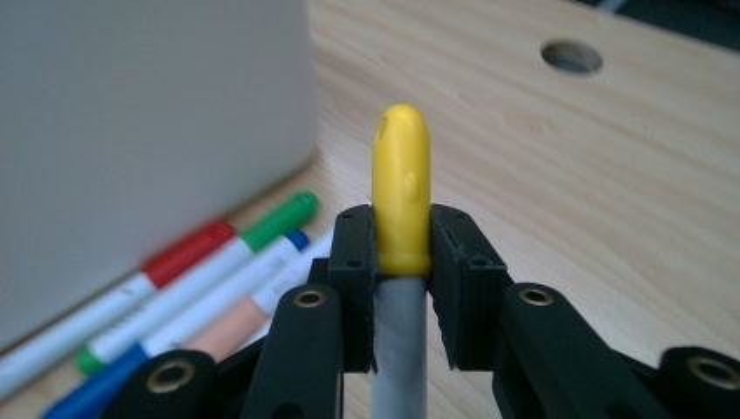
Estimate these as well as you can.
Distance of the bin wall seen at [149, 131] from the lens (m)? 0.147 m.
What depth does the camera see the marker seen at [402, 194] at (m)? 0.096 m.
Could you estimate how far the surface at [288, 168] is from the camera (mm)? 224 mm.
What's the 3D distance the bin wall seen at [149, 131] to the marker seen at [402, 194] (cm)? 11.0 cm.
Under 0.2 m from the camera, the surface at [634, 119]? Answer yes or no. No.
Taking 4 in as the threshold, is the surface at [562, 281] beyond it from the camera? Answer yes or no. Yes.
